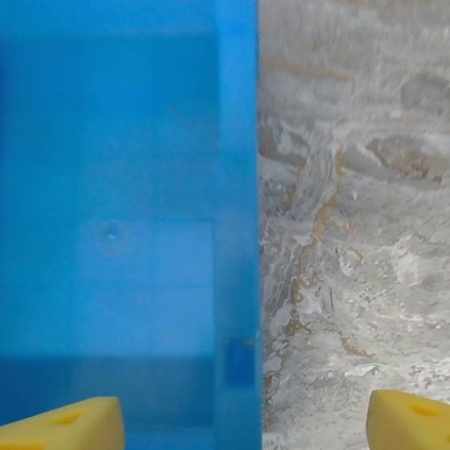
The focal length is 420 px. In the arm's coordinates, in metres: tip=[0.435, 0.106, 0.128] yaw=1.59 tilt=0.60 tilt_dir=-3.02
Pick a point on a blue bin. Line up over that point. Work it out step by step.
Blue bin: at (79, 245)
Where the gripper would land: (244, 413)
Error right in the image ≈ -0.089 m
Error up in the image ≈ 0.060 m
Image right, in the arm's axes = (cos(yaw), sin(yaw)) = (cos(1.59), sin(1.59)) = (-0.019, 1.000)
Image up, in the arm's axes = (-sin(yaw), cos(yaw)) = (-1.000, -0.019)
Move = error right × image right + error up × image up = -0.089 × (-0.019, 1.000) + 0.060 × (-1.000, -0.019) = (-0.058, -0.090) m
Goal = tip + move = (0.435, 0.106) + (-0.058, -0.090) = (0.377, 0.016) m
Length of the move = √((-0.058)² + (-0.090)²) = 0.107 m
Lined up to begin with (within 0.02 m)? 0.107 ≥ 0.02, so no
